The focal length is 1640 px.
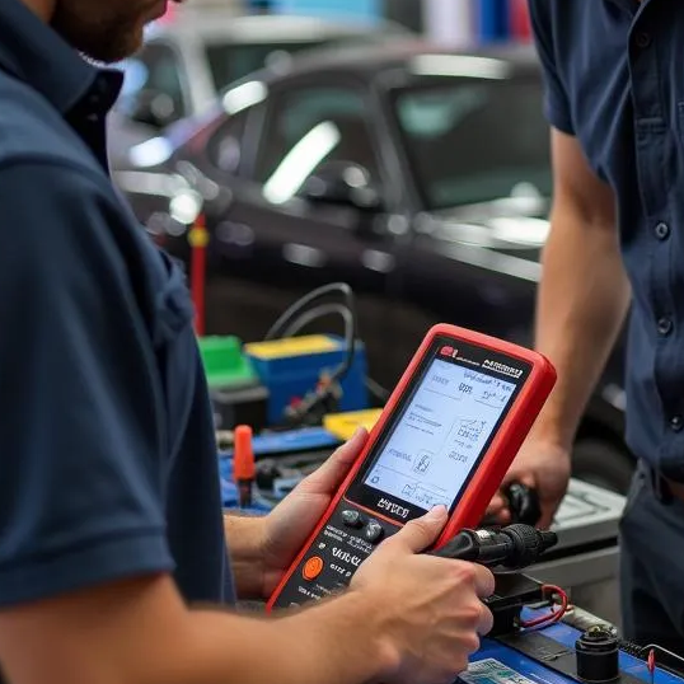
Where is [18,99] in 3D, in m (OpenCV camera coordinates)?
(-0.22, -0.16, 1.09)

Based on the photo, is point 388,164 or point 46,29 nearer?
point 46,29

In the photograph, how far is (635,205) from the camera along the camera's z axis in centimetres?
208

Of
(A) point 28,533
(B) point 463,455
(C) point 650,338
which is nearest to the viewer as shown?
(A) point 28,533

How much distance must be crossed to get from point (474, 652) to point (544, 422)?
0.65 metres

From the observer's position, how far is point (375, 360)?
173 inches

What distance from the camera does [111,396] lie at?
106cm

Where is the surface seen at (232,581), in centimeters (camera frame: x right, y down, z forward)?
(-9, 19, 135)

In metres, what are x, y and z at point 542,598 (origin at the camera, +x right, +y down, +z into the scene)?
(0.21, 0.27, 1.75)

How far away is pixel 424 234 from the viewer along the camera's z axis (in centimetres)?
440

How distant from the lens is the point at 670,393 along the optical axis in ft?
6.53

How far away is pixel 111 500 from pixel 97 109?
32 centimetres

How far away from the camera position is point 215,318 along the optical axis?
16.4ft

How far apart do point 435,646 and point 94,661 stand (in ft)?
1.40

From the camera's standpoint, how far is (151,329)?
3.75 ft

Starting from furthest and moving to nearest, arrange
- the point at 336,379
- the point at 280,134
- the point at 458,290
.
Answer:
1. the point at 280,134
2. the point at 458,290
3. the point at 336,379

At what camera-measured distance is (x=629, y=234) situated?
6.85 ft

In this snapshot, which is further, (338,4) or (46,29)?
(338,4)

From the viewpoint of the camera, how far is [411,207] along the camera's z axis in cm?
448

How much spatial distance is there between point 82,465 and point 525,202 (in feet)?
11.7

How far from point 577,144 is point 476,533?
33.2 inches

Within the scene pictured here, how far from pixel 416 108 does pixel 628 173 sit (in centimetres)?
269

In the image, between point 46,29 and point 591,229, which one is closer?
point 46,29
